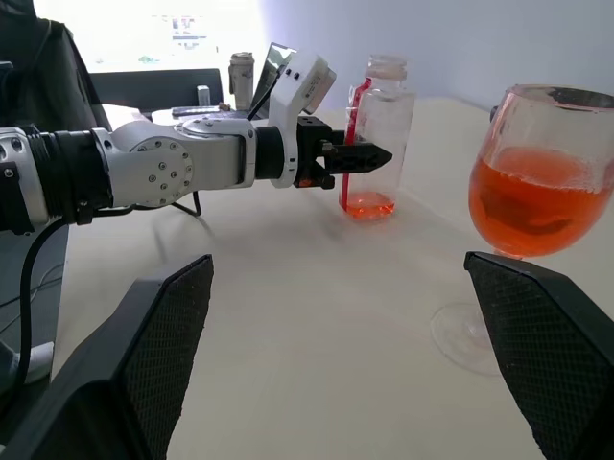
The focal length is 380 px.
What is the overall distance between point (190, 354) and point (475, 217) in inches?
7.76

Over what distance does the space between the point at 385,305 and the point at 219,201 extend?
23.6cm

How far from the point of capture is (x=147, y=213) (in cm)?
42.1

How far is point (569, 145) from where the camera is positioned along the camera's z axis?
0.603 feet

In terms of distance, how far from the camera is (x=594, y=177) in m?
0.187

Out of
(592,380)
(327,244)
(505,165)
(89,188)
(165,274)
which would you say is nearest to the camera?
(592,380)

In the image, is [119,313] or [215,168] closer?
[119,313]

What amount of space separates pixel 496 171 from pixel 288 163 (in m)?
0.182

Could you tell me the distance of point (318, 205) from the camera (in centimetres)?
44.1

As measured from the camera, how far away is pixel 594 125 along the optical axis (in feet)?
0.589

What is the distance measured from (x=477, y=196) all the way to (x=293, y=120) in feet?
0.568

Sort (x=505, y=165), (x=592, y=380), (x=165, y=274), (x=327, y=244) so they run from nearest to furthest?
(x=592, y=380) → (x=165, y=274) → (x=505, y=165) → (x=327, y=244)

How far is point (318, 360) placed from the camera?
0.261 meters

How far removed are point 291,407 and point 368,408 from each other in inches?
1.89

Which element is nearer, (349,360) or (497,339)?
(497,339)

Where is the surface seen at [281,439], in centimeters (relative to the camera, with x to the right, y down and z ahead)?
(-1.3, 12.1, 21.4)

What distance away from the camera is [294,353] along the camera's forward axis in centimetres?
26.5

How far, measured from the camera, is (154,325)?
6.7 cm

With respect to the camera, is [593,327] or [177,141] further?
[177,141]

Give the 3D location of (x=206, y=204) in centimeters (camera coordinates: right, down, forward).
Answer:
(-11.3, -2.8, 43.8)

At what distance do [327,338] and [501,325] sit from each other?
0.200 m

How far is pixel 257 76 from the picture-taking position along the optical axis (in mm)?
1131

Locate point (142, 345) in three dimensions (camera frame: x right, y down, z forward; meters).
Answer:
(-0.027, 0.019, 0.062)
